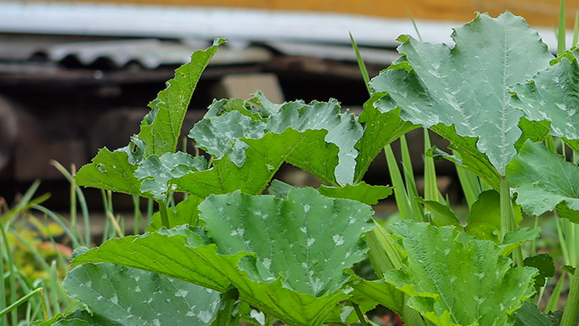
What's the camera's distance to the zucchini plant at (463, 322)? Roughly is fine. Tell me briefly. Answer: 1.5 meters from the camera.
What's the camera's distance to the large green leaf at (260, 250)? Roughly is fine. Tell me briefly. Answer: 1.5 meters from the camera.
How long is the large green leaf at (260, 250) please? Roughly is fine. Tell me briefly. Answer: around 0.3 meters
